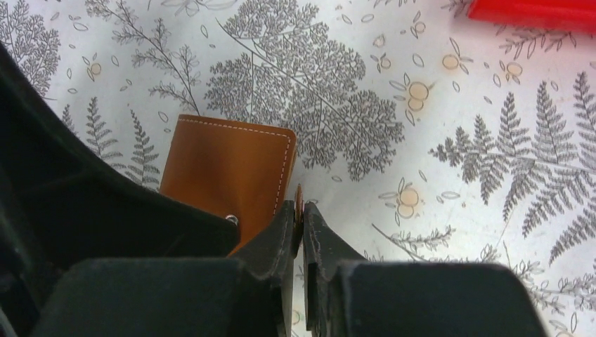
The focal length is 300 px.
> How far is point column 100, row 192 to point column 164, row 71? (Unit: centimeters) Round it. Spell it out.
thirteen centimetres
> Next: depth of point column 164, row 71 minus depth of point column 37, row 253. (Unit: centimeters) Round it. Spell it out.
thirteen centimetres
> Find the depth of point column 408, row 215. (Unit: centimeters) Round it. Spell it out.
seventeen centimetres
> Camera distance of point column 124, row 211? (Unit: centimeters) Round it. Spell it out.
nine centimetres
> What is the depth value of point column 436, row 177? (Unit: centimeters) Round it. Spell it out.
seventeen centimetres
